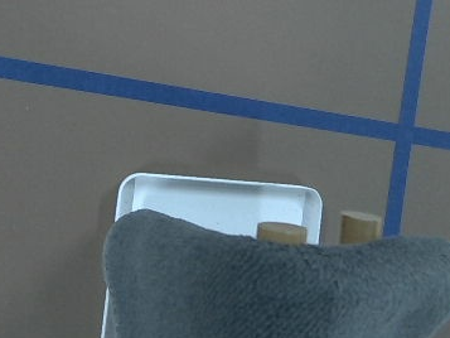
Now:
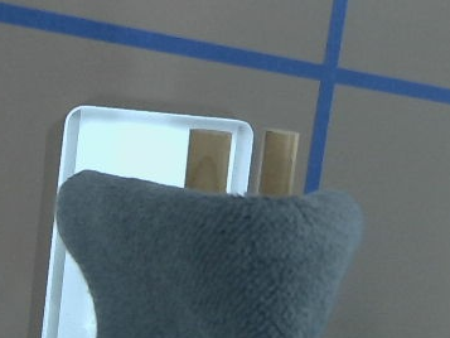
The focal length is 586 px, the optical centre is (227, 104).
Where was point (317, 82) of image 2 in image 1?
[391, 143]
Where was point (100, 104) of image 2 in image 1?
[156, 170]
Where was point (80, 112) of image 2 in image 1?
[134, 180]
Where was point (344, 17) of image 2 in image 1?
[420, 72]
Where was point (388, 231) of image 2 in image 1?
out of view
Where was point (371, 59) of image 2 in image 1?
out of view
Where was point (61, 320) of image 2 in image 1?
out of view
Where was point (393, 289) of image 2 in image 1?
out of view
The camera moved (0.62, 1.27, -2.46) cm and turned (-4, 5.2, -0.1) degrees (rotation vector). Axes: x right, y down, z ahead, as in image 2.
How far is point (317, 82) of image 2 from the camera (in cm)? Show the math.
Same point in image 1: (391, 143)
Lens distortion: small
With the camera's turn undone = (391, 143) rotated by (4, -5.2, 0.1) degrees = (335, 102)
Shift in y = 102 - 82 = 20 px
Pixels from centre = 102 - 104 = -2 px
Depth = (focal length · move down - pixels from centre · move ahead) / shift = (586 · 1.27 - (-2) · (-2.46)) / 20 = (744.22 - 4.92) / 20 = 739.3 / 20 = 37.0 cm
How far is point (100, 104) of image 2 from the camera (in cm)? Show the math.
Same point in image 1: (156, 170)
Lens distortion: small
With the camera's turn undone = (156, 170) rotated by (4, -5.2, 0.1) degrees = (102, 129)
Shift in y = 129 - 104 = 25 px
Pixels from centre = 129 - 104 = 25 px
Depth = (focal length · move down - pixels from centre · move ahead) / shift = (586 · 1.27 - 25 · (-2.46)) / 25 = (744.22 - (-61.5)) / 25 = 805.72 / 25 = 32.2 cm
